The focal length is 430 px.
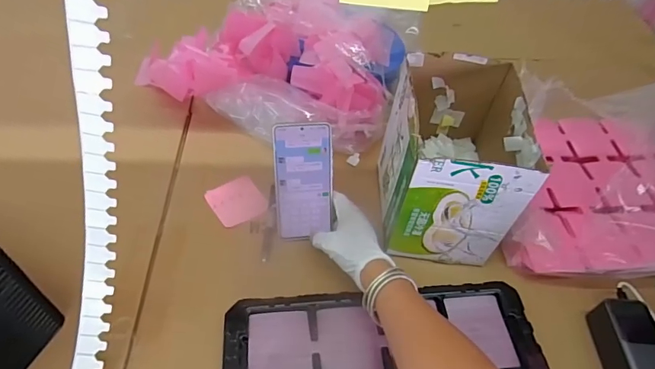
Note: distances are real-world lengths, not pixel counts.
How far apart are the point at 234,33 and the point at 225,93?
4.22 inches

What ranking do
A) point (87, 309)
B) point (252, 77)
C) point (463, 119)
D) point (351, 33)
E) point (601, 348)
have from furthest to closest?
point (252, 77), point (351, 33), point (463, 119), point (601, 348), point (87, 309)

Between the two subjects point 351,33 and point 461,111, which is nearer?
point 461,111

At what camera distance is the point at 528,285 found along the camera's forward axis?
622mm

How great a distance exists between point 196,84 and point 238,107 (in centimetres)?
7.7

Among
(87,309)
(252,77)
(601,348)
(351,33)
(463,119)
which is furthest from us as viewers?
(252,77)

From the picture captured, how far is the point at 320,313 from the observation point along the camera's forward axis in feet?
1.76

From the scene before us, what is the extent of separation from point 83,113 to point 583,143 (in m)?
0.75

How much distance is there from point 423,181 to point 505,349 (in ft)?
0.79

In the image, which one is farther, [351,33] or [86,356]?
[351,33]

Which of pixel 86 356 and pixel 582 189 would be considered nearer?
pixel 86 356

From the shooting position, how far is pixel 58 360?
1.661ft

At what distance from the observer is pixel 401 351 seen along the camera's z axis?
429 millimetres

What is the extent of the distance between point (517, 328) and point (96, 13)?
563 mm

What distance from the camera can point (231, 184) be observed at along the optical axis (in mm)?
675

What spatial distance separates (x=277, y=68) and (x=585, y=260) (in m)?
0.57

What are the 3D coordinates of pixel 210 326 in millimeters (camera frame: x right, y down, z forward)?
(-146, 178, 538)

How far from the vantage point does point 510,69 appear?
0.55m

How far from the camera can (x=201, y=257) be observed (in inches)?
23.42

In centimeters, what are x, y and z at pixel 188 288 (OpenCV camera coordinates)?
(-18.4, 13.8, 56.9)

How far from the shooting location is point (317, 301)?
1.765 ft

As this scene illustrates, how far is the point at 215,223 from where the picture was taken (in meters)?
0.63

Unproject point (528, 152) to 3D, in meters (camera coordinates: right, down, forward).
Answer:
(0.228, -0.036, 0.487)
